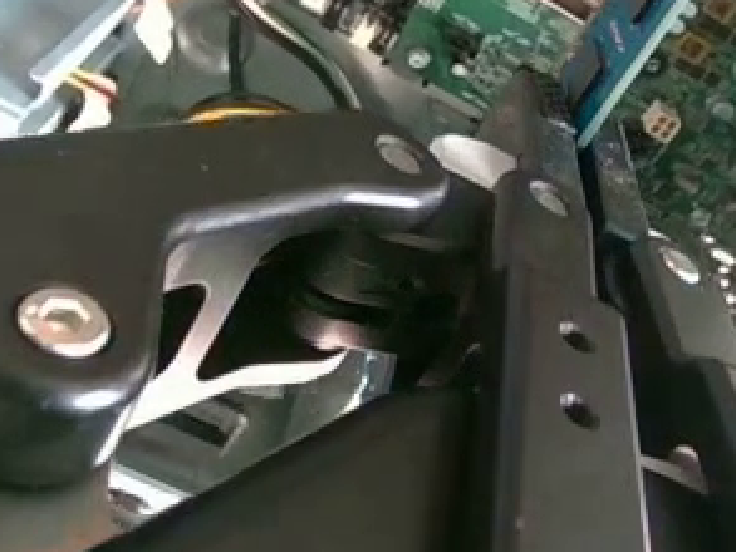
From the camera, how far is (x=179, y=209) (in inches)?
3.66

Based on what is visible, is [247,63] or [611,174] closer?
[611,174]

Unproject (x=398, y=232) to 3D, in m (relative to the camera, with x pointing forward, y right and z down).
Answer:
(0.116, 0.004, -0.005)

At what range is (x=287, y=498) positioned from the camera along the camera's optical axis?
0.250ft

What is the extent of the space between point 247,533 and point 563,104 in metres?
0.107

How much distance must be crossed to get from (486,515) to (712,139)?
333 millimetres

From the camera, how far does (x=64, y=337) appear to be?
0.076 m

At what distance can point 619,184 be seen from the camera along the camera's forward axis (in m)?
0.144

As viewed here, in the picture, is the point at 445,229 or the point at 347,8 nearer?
the point at 445,229

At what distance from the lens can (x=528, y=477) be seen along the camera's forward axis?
7.5cm

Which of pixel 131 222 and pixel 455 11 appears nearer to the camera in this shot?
pixel 131 222

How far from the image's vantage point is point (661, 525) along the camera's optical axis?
87 mm

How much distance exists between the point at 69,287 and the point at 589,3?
11.85 inches

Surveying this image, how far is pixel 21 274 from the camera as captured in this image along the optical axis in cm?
7.9

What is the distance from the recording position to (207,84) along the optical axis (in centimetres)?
39.5

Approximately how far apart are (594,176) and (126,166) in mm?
75

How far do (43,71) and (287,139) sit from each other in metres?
0.156

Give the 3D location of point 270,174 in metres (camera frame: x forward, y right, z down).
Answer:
(0.103, -0.010, -0.010)

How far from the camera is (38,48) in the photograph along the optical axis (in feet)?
0.846

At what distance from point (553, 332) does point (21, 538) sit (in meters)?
0.048

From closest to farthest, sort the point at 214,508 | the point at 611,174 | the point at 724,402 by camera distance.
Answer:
the point at 214,508 → the point at 724,402 → the point at 611,174

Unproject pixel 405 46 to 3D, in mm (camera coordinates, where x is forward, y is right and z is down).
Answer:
(367, 14, -86)

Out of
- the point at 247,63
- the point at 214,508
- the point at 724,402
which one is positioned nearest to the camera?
the point at 214,508
